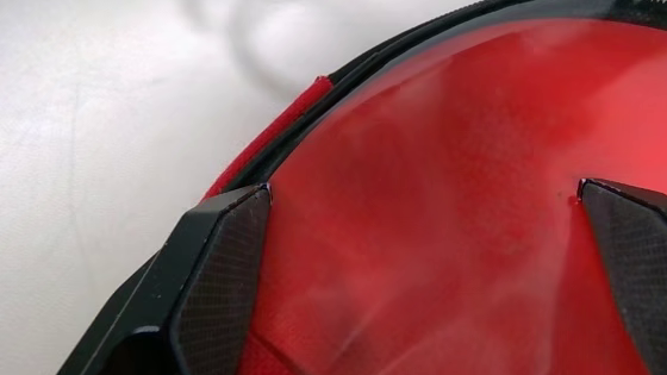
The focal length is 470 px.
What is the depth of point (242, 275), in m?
0.083
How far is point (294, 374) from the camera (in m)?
0.083
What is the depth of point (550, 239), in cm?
10.2
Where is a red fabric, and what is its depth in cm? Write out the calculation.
Location: (318, 88)
Edge pixels: (205, 194), (329, 79)
Size in pixels = sqrt((329 - 205)**2 + (194 - 79)**2) = 169 px
Real size ~ 4.1 cm
Distance = focal length * real size / size in pixels = 470 * 4.1 / 169 = 11.4 cm
